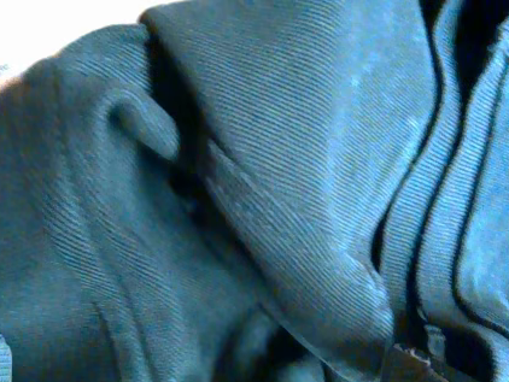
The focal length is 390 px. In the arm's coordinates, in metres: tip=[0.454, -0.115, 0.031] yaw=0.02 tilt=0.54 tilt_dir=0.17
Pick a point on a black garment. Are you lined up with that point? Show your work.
Black garment: at (235, 199)
Going straight down, the gripper lands at: (182, 343)
Gap right in the picture ≈ 0.008 m
Gap up in the picture ≈ 0.040 m
Picture right, in the arm's axes = (cos(yaw), sin(yaw)) = (cos(0.02), sin(0.02)) = (1.000, 0.020)
Picture up, in the arm's axes = (-sin(yaw), cos(yaw)) = (-0.020, 1.000)
Move = gap right · picture right + gap up · picture up = 0.008 · (1.000, 0.020) + 0.040 · (-0.020, 1.000) = (0.007, 0.040) m
New position = tip + move = (0.454, -0.115) + (0.007, 0.040) = (0.461, -0.075) m
Length of the move = √(0.007² + 0.040²) = 0.041 m
Lined up (within 0.02 m)? 0.041 ≥ 0.02, so no
